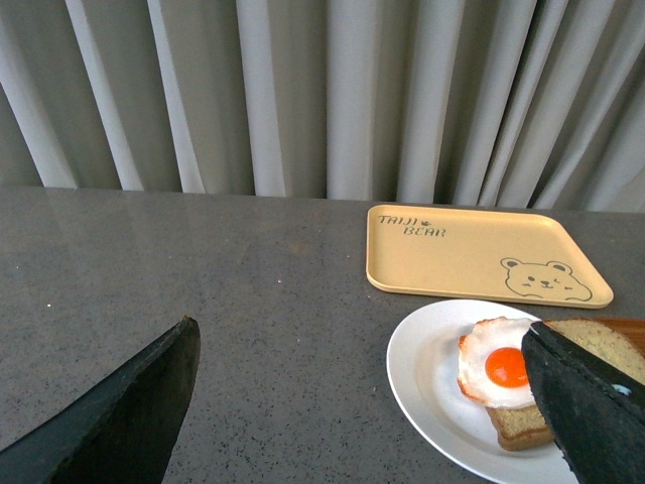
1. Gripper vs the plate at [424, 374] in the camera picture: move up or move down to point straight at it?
Down
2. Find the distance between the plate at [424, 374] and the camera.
Around 38.2 centimetres
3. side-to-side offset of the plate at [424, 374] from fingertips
8.9 centimetres to the right
